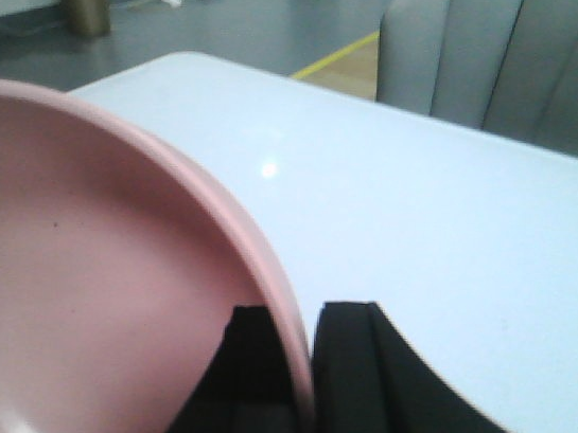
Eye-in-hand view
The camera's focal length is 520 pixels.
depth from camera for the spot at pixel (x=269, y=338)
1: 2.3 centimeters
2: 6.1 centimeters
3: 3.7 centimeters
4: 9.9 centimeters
4
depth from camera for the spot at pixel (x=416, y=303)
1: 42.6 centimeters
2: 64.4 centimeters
1
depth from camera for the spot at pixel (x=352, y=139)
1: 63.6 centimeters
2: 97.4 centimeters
1
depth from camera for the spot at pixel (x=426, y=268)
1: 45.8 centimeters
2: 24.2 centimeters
1
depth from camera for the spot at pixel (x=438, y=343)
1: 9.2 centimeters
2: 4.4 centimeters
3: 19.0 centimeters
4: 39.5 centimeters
4
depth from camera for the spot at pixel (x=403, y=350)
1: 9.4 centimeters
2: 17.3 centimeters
1
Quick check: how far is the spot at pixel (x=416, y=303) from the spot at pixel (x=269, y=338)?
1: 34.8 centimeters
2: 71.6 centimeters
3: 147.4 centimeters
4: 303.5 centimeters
1
